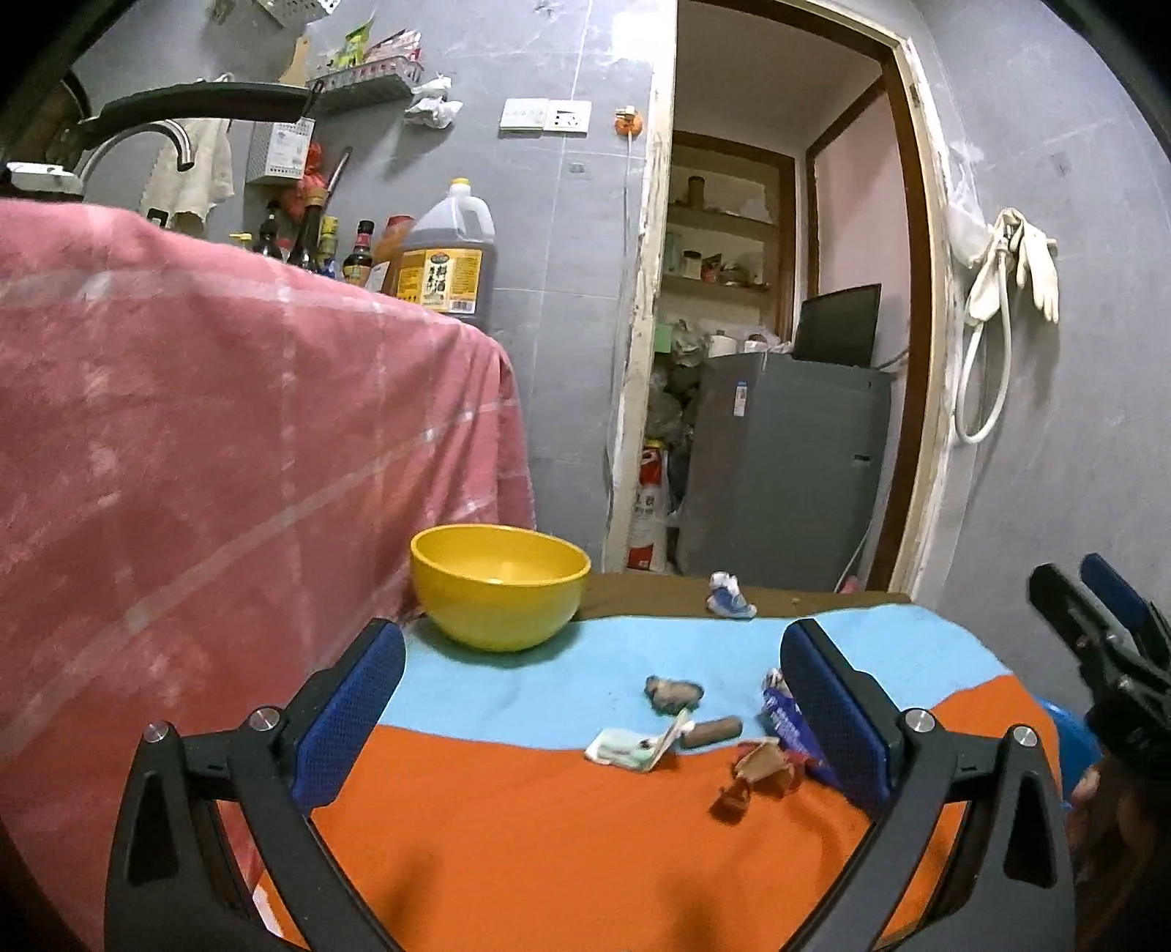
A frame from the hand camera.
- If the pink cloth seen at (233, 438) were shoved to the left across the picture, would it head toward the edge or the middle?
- The edge.
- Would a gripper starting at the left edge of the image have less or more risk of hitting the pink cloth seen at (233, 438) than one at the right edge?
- More.
